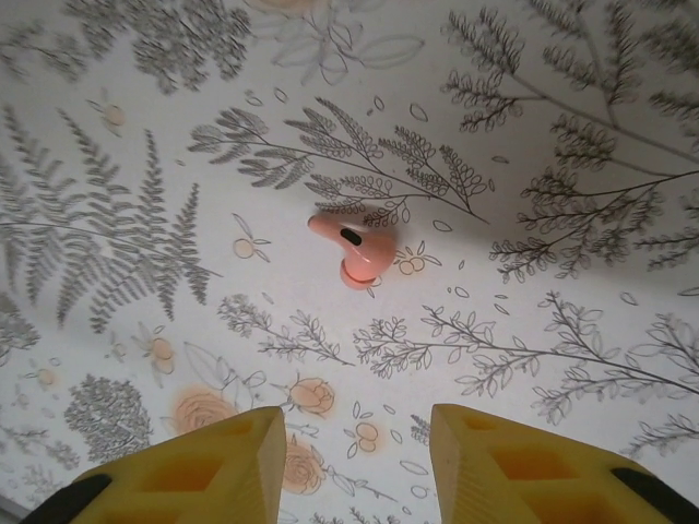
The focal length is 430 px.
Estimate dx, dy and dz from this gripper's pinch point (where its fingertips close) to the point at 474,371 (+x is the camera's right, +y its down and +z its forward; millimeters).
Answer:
(42, 3, 58)

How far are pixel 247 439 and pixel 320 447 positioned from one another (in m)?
0.12

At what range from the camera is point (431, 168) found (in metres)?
0.14

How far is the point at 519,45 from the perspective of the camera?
0.400 ft

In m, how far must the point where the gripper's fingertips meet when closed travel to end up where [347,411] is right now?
0.08

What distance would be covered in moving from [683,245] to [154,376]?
0.21 meters

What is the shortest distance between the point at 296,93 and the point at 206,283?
0.08m

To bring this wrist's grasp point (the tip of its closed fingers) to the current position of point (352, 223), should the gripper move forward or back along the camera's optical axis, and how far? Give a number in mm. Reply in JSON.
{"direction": "forward", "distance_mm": 57}

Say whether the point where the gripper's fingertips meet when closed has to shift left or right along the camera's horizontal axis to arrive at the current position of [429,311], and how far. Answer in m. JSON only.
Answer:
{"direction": "right", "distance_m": 0.026}

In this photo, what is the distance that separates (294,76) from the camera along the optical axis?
0.14 m

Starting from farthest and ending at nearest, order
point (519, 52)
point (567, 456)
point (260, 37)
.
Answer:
point (260, 37)
point (519, 52)
point (567, 456)

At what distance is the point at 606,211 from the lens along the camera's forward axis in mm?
126

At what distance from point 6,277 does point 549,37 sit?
25.4 centimetres

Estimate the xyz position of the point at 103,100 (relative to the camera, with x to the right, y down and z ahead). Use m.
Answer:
(-0.098, -0.063, 0.166)

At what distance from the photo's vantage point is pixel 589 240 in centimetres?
13.0

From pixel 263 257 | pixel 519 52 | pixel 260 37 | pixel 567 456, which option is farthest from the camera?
pixel 263 257

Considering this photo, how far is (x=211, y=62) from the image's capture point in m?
0.15

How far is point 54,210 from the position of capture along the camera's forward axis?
0.19 m

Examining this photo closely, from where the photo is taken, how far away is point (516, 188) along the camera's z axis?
0.433ft

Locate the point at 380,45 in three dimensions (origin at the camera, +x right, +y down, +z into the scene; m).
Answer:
(0.009, -0.068, 0.132)

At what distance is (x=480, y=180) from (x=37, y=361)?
0.23 meters

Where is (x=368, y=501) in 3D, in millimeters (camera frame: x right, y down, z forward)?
(7, 101, 179)

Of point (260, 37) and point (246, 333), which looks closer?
point (260, 37)

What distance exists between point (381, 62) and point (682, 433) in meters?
0.15

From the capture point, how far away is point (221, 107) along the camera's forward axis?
0.501ft

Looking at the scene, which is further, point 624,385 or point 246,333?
point 246,333

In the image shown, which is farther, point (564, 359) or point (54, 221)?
point (54, 221)
